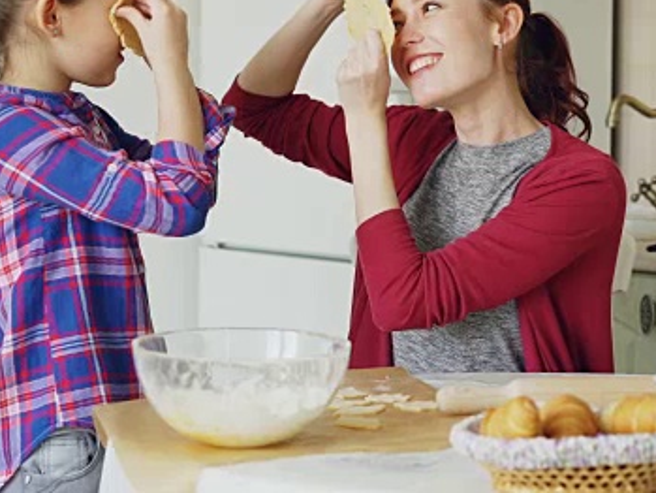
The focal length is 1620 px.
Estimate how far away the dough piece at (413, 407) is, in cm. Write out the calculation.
Edge pixels: (394, 406), (437, 406)
Real span ≈ 4.6 cm
Span in pixels = 437 − 394 = 43 px
Depth = focal length × real span / span in pixels = 1620 × 4.6 / 43 = 173.3 cm
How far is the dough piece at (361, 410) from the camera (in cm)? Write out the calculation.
Edge pixels: (330, 409), (386, 409)
Real span ≈ 5.8 cm
Span in pixels = 386 − 330 = 56 px
Depth = focal length × real span / span in pixels = 1620 × 5.8 / 56 = 167.8 cm
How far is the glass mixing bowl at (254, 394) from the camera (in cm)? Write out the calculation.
Edge pixels: (135, 371), (346, 371)
Real span ≈ 19.4 cm
Span in pixels = 346 − 135 = 211 px
Depth = focal length × real span / span in pixels = 1620 × 19.4 / 211 = 148.9 cm
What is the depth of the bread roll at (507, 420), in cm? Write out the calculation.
Edge pixels: (480, 424), (543, 424)
Real span ≈ 5.0 cm
Span in pixels = 543 − 480 = 63 px
Depth = focal length × real span / span in pixels = 1620 × 5.0 / 63 = 128.6 cm
